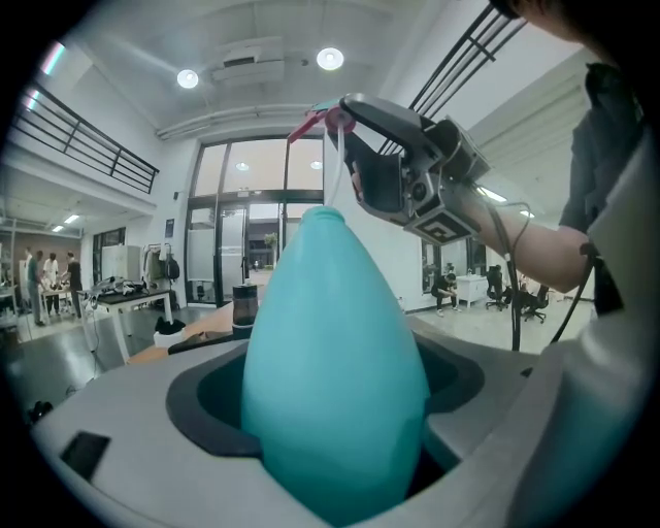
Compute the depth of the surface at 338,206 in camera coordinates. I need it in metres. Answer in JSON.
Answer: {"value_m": 2.492}
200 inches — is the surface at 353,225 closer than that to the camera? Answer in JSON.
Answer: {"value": true}
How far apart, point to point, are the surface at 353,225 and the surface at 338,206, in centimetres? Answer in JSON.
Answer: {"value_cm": 39.1}
